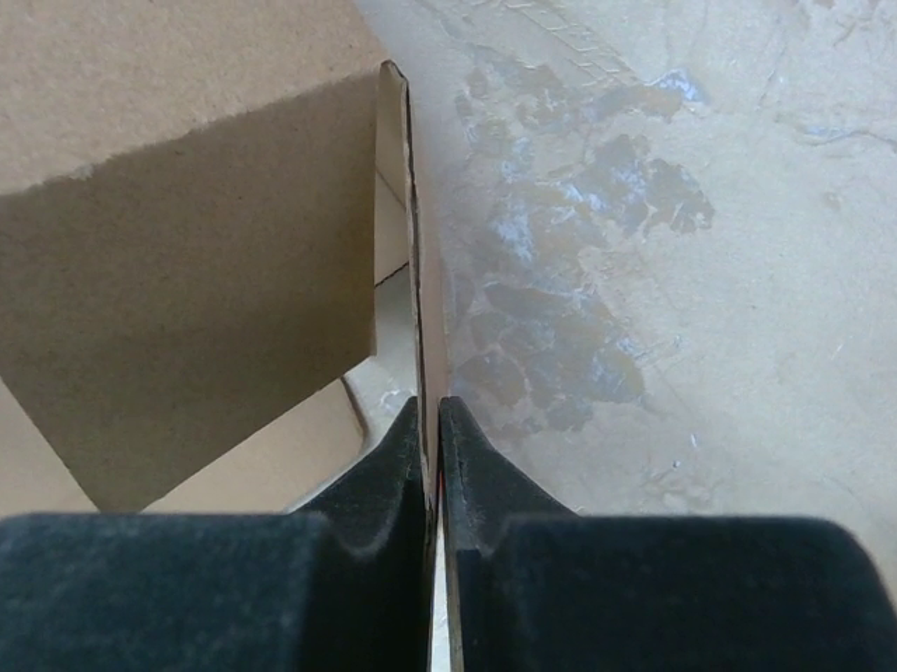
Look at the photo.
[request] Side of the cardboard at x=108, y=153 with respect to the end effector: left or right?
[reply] left
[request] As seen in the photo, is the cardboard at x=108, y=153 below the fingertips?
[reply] no
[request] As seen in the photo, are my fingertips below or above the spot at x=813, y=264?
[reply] below
